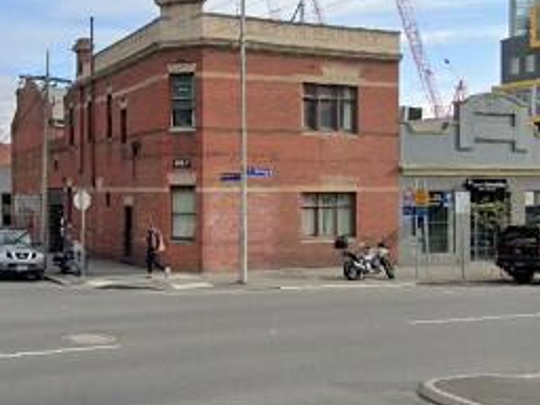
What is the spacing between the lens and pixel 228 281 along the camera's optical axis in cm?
2435

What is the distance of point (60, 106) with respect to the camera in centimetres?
4687

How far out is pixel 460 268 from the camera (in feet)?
97.2

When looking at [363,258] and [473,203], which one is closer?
[363,258]

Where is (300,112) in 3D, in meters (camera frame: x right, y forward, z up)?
(0.99, 28.54, 3.19)

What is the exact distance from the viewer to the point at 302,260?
94.0 feet

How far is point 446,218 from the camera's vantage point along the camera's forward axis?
32004 millimetres

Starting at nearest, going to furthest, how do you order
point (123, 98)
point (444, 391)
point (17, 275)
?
point (444, 391) → point (17, 275) → point (123, 98)

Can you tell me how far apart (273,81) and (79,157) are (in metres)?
12.8

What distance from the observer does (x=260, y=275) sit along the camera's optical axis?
2630cm

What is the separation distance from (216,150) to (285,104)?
3.25 meters

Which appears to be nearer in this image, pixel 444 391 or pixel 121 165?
pixel 444 391

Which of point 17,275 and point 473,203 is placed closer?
point 17,275

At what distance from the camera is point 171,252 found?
89.0ft

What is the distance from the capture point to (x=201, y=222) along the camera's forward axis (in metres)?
26.5

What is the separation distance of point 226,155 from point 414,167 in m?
7.80

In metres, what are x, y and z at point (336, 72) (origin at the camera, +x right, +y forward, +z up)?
(2.29, 29.37, 4.71)

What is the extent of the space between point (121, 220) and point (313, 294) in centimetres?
1243

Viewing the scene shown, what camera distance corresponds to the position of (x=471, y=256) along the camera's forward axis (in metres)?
33.1

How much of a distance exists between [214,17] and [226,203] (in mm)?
6348

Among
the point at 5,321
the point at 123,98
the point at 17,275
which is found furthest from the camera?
the point at 123,98

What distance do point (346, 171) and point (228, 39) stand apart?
6587 millimetres

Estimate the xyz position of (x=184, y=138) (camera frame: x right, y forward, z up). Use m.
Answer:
(-2.94, 26.81, 2.21)
